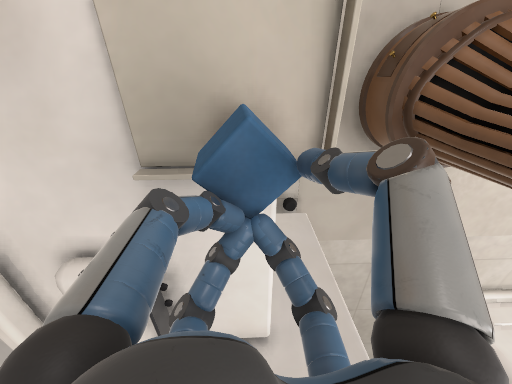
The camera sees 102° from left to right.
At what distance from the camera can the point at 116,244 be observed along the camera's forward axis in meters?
0.067

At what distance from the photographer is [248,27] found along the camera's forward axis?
0.235 meters

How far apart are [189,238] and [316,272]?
57.3 centimetres

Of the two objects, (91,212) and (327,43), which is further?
(91,212)

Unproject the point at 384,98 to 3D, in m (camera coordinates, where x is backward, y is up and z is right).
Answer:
(-0.854, 0.383, 0.527)

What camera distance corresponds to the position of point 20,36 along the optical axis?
0.241 meters

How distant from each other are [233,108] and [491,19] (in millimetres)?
973

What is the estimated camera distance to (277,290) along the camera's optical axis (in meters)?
0.722

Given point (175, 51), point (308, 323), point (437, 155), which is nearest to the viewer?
point (308, 323)

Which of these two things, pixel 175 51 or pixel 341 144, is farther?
pixel 341 144

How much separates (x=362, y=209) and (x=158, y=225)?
1.481 metres

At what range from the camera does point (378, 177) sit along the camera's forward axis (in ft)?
0.260

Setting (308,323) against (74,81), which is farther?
(74,81)

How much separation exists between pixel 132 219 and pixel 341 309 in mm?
756

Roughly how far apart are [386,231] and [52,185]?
45.1 cm

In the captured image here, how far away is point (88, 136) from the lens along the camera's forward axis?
297 millimetres

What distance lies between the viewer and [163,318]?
1.376 feet

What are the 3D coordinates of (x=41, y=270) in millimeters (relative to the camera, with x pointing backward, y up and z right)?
(-418, -158, -431)

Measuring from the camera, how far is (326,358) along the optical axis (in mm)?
107

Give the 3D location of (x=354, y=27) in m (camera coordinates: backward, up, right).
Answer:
(-0.217, 0.171, 0.102)

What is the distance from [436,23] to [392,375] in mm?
1135

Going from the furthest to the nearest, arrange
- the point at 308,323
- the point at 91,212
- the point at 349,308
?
the point at 349,308
the point at 91,212
the point at 308,323

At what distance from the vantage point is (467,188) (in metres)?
1.314
